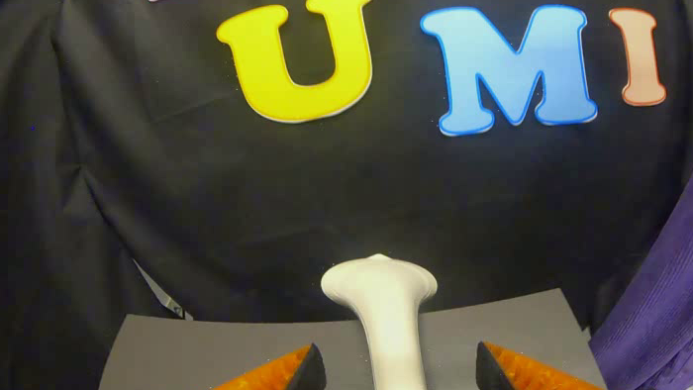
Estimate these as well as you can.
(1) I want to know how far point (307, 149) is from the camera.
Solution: 64.3 cm from the camera.
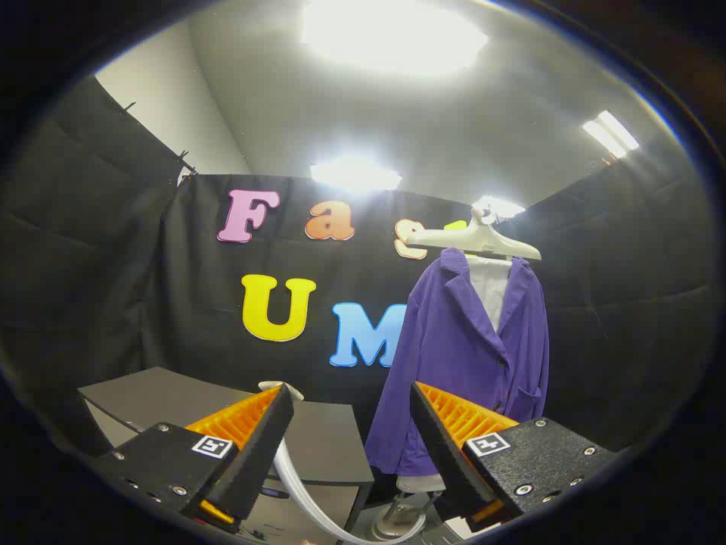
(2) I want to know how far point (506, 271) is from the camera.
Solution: 52.3 cm from the camera.
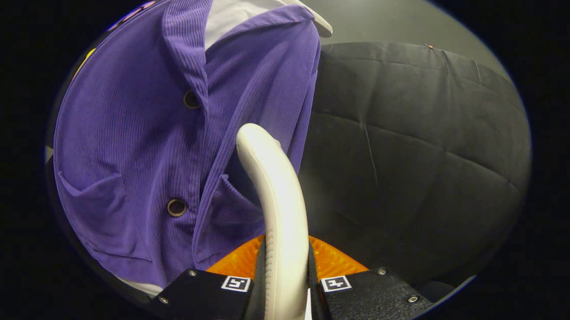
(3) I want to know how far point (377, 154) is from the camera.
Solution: 51.1 cm from the camera.
